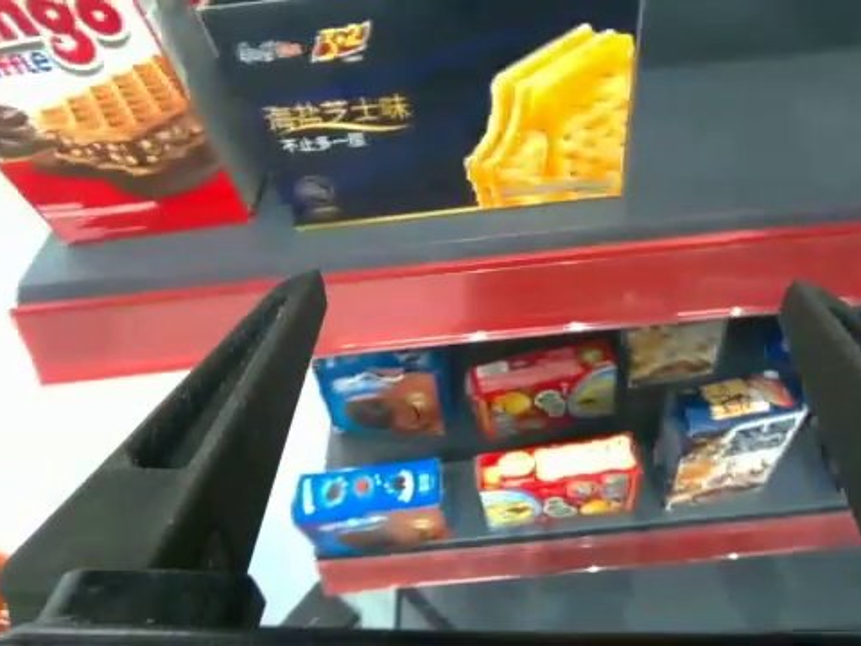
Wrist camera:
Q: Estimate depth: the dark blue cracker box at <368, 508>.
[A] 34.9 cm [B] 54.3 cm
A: [B]
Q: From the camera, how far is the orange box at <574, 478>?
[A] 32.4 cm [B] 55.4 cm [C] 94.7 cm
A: [B]
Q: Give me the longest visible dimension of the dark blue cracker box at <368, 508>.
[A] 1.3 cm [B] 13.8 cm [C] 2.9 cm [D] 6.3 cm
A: [B]
